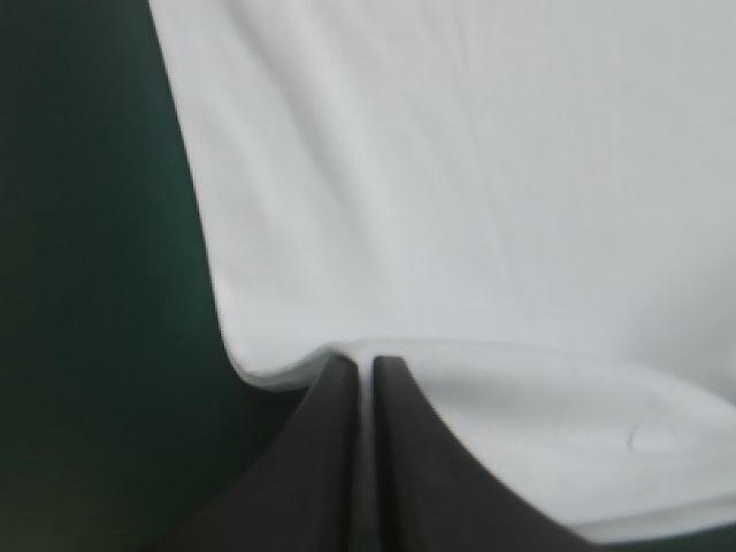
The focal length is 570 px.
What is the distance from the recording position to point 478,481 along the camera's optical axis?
0.243 ft

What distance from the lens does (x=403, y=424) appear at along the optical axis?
0.088 metres

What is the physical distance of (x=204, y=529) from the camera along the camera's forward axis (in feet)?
0.204

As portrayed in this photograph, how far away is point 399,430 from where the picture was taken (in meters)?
0.086

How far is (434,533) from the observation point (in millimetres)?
61

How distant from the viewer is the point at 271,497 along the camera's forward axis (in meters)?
0.069

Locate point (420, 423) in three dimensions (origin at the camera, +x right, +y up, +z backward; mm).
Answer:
(9, -27, -89)

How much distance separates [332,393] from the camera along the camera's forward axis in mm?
98

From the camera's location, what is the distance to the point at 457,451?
0.269ft

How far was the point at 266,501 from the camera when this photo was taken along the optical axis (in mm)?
68
